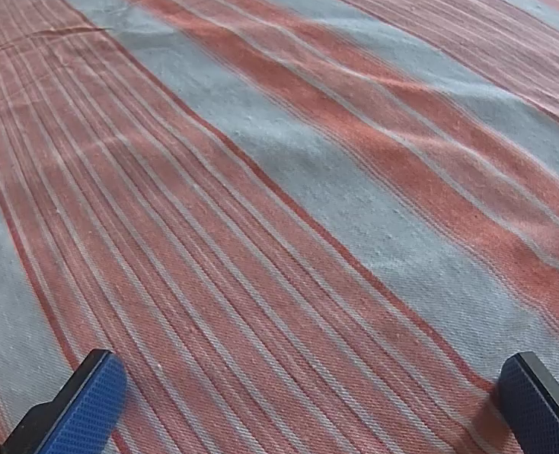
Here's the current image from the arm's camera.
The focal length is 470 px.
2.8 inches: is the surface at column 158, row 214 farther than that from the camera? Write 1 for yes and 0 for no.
1
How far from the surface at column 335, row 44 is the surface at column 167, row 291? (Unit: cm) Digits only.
13.5
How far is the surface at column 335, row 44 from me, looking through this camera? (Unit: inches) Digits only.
7.9
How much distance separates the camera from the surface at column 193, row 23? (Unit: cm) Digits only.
22.1
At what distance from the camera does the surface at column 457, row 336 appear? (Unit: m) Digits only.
0.117
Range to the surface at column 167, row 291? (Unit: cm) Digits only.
13.1
